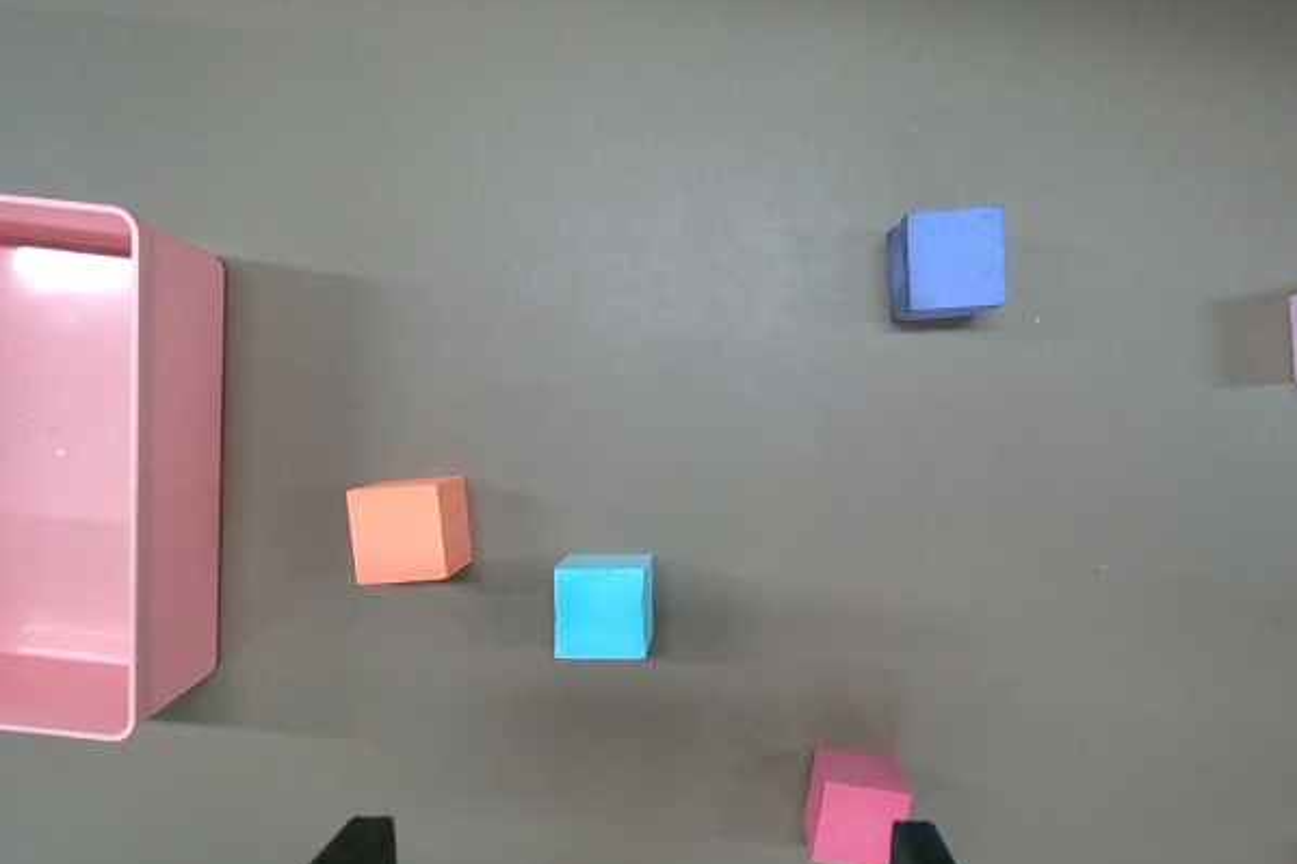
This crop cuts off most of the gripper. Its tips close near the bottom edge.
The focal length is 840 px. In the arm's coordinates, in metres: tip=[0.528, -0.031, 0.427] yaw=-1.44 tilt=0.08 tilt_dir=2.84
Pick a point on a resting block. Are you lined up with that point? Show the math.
Resting block: pixel (858, 793)
Where the gripper would land: (705, 511)
Offset right in the image ≈ 0.099 m
Offset up in the image ≈ -0.180 m
Image right, in the arm's axes = (cos(yaw), sin(yaw)) = (cos(-1.44), sin(-1.44)) = (0.130, -0.991)
Image up, in the arm's axes = (-sin(yaw), cos(yaw)) = (0.991, 0.130)
Move = offset right * image right + offset up * image up = 0.099 * (0.130, -0.991) + (-0.180) * (0.991, 0.130) = (-0.166, -0.122) m
New position = tip + move = (0.528, -0.031) + (-0.166, -0.122) = (0.362, -0.153) m
Distance to move = sqrt((-0.166)^2 + (-0.122)^2) = 0.206 m
Lined up (within 0.02 m)? 0.206 >= 0.02, so no
